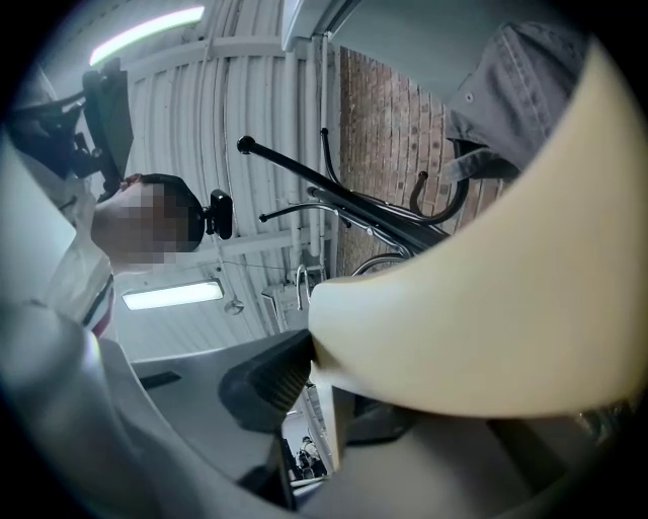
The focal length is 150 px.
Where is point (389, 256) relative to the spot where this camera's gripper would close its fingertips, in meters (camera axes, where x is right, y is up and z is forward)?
(0.099, 0.052, 0.103)

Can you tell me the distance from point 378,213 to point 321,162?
117.0 cm

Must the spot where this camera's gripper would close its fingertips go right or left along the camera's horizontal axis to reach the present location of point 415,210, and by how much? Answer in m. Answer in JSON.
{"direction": "right", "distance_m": 0.145}

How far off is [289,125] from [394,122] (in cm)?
75.0

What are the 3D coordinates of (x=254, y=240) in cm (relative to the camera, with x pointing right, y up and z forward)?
(-70.5, 15.4, 144.7)

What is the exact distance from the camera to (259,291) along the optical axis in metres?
1.915

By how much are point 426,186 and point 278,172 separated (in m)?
1.352

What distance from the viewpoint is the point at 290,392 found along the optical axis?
7.1cm

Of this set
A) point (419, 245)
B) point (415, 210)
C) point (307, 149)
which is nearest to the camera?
point (419, 245)

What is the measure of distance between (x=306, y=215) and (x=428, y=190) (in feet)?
3.542

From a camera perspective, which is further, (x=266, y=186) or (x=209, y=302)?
(x=209, y=302)

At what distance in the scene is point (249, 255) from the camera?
5.478ft

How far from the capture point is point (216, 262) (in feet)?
4.975

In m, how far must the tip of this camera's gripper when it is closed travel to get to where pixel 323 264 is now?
1.465

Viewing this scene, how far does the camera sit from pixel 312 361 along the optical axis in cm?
9.8

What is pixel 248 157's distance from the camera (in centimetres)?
124.6

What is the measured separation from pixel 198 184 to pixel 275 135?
35.50 inches

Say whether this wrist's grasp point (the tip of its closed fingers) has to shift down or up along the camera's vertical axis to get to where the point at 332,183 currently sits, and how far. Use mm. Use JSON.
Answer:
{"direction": "up", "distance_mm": 137}

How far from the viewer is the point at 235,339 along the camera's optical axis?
209.4 centimetres

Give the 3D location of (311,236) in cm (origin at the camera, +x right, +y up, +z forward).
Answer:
(-12.8, 18.1, 140.7)

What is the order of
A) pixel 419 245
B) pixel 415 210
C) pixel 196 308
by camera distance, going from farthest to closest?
pixel 196 308 > pixel 415 210 > pixel 419 245

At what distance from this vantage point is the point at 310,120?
94.3 cm

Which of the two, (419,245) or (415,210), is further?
(415,210)

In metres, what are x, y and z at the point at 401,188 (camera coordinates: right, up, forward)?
(0.394, 0.352, 0.705)

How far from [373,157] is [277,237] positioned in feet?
3.636

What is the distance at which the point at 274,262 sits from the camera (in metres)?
1.830

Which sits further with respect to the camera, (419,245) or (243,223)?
(243,223)
